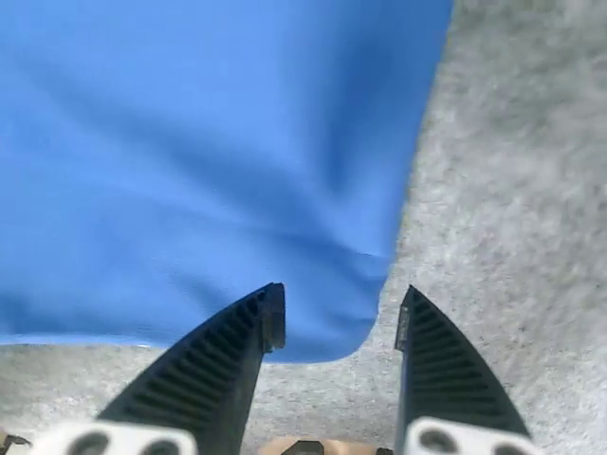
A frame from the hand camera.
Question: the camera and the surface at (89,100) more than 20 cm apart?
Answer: No

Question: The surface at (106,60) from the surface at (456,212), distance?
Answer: ~13.6 cm

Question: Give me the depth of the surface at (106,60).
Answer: ~13.7 cm

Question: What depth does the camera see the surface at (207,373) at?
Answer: ~9.4 cm

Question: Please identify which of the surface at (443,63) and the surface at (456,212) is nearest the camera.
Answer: The surface at (443,63)

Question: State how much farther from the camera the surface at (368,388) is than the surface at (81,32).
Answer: ~10.0 cm

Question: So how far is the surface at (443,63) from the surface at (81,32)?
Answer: ~11.3 cm

